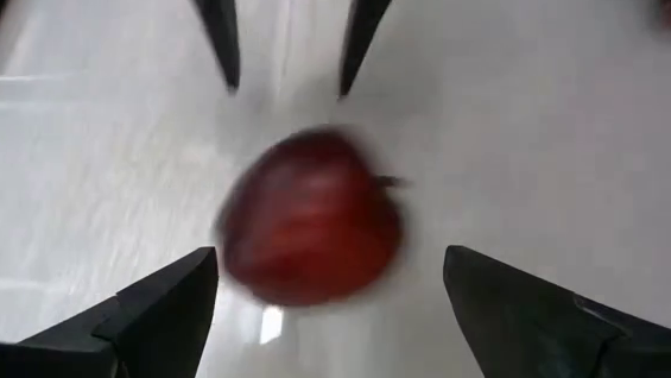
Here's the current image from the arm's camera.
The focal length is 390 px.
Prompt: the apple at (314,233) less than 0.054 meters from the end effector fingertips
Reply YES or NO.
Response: YES.

